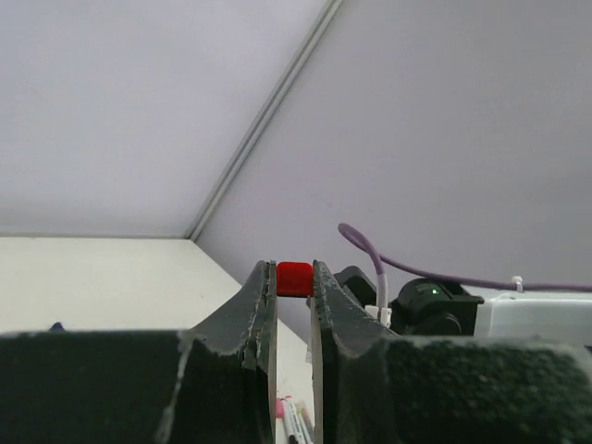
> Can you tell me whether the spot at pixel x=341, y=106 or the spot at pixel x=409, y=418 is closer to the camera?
spot at pixel x=409, y=418
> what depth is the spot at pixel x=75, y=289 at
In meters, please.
0.544
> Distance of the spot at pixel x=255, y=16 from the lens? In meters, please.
0.725
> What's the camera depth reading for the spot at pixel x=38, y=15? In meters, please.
0.454
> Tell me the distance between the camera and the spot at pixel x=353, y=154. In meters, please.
0.841
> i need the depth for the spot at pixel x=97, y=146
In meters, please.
0.624
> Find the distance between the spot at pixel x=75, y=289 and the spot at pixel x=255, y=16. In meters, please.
0.605
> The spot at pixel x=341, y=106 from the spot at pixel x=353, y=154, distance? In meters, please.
0.121
